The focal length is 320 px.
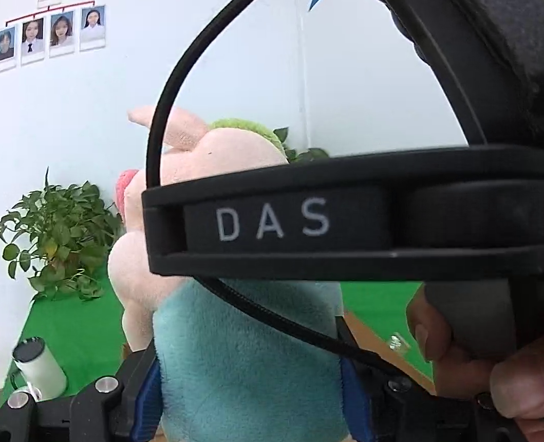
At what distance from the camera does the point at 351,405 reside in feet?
0.273

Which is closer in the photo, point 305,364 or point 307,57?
point 305,364

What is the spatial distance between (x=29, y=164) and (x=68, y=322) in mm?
709

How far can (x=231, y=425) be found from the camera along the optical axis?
8.4cm

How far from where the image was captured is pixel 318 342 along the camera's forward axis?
0.288ft

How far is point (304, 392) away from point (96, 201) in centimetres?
118.0

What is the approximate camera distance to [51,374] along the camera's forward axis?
0.437 m

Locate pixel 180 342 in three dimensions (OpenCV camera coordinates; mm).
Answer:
(-29, 38, 92)

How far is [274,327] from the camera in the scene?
8.8cm

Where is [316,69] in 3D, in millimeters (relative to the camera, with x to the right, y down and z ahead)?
(203, -671, 1279)

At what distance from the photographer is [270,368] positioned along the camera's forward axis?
9.2 cm

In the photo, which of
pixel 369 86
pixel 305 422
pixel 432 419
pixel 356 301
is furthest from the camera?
pixel 369 86

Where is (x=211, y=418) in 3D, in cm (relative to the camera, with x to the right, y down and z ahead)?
(-1.8, 6.2, 8.4)

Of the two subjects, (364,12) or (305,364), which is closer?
(305,364)

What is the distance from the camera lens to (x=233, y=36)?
3.886 ft

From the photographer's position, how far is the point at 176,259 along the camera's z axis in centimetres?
6.9

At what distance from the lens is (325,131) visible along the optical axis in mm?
1340

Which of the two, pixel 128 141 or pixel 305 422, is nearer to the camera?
pixel 305 422

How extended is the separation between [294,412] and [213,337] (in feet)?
0.120

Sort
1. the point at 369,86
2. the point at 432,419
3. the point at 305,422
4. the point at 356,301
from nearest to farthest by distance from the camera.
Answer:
the point at 432,419, the point at 305,422, the point at 356,301, the point at 369,86

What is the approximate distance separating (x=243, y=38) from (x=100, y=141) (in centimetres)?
73.8

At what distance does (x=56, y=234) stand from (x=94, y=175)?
13.35 inches
